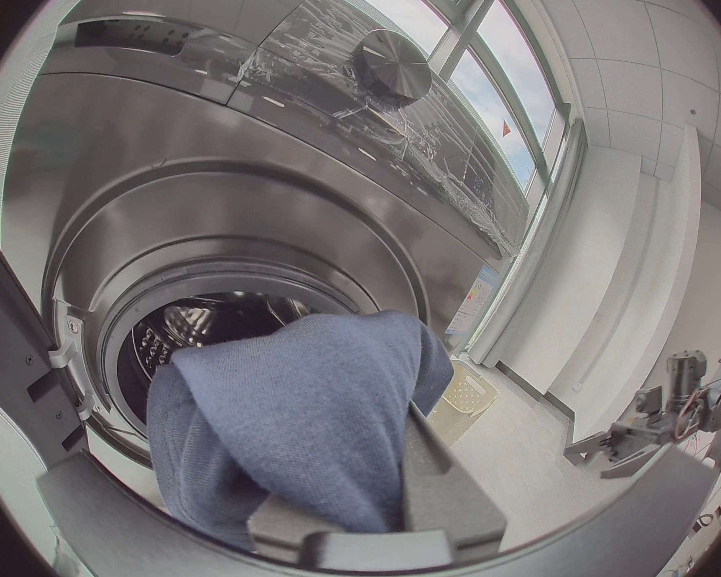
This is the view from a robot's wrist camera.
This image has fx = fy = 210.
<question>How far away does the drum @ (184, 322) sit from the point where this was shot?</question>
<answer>40.4 centimetres</answer>
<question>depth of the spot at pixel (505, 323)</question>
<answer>176.2 centimetres</answer>
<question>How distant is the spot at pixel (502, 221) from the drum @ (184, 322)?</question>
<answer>62.5 centimetres</answer>
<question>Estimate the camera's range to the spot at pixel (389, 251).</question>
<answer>18.9 centimetres</answer>
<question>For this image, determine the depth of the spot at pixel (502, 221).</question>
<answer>22.6 centimetres</answer>
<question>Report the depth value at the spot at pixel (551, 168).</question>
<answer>141.8 centimetres</answer>
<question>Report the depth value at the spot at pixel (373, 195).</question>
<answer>15.4 centimetres</answer>
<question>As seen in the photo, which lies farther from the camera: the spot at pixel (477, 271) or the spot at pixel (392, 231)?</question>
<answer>the spot at pixel (477, 271)</answer>
